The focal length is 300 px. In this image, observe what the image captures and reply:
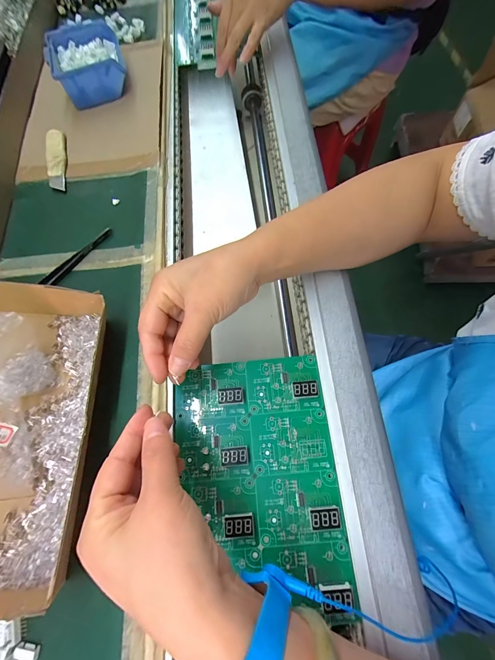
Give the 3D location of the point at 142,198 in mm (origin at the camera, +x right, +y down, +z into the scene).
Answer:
(-127, -160, 358)

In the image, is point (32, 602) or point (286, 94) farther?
point (286, 94)

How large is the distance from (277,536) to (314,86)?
0.895 m

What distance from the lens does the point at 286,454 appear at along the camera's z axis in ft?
0.858

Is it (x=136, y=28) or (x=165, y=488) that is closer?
(x=165, y=488)

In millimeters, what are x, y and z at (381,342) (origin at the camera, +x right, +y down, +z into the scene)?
(222, 21, 491)

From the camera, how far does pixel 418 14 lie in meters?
0.628

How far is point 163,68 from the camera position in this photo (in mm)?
456

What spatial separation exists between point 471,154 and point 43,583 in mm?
465

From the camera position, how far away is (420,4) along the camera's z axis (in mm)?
594

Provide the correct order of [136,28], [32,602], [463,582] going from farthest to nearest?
[136,28]
[463,582]
[32,602]

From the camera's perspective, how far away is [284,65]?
461 millimetres

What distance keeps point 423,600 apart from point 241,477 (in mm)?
157

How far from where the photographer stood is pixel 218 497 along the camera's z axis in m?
0.252

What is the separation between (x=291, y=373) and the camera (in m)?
0.288

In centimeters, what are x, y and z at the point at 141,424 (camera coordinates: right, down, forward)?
(-7.5, 6.7, 21.0)

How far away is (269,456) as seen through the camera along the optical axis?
261 millimetres

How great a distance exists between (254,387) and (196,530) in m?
0.138

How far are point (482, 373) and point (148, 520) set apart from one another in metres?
0.263

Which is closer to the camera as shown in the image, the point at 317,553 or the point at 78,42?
the point at 317,553

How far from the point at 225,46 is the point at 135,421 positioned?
1.824ft

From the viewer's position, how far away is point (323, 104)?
0.753 meters

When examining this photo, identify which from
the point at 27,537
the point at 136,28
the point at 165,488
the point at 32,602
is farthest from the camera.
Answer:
the point at 136,28
